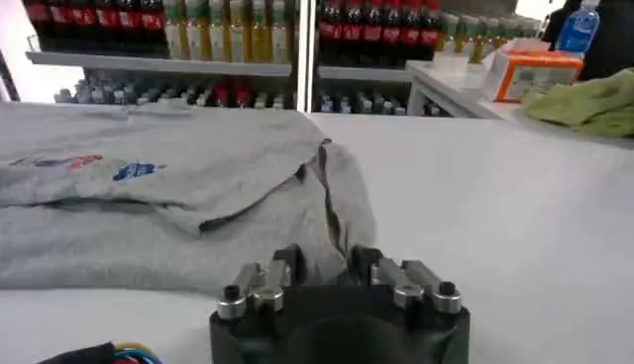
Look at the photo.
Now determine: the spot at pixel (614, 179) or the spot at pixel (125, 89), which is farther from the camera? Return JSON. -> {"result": "spot at pixel (125, 89)"}
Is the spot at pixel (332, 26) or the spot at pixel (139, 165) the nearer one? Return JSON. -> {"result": "spot at pixel (139, 165)"}
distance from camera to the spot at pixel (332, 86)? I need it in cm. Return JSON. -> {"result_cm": 139.2}
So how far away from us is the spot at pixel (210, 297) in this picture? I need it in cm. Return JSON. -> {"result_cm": 20.1}
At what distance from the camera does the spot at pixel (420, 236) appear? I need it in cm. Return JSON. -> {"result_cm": 26.6}
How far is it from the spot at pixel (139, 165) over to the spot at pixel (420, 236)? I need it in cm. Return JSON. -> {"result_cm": 27.3}
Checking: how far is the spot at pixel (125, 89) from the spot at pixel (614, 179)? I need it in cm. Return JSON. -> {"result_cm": 142.8}
